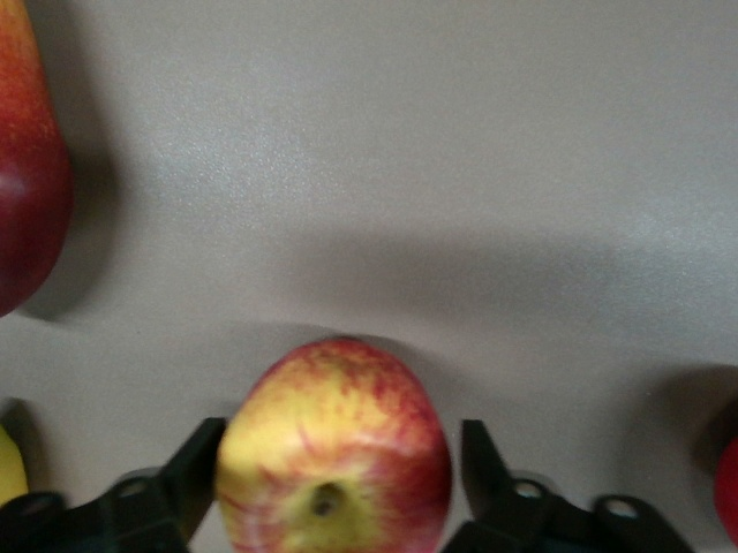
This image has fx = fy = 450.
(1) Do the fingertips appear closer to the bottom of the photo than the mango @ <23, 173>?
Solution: Yes.
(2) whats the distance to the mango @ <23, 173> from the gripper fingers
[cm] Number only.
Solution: 13.7
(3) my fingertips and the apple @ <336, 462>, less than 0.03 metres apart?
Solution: No.
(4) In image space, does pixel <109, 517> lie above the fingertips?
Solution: No.
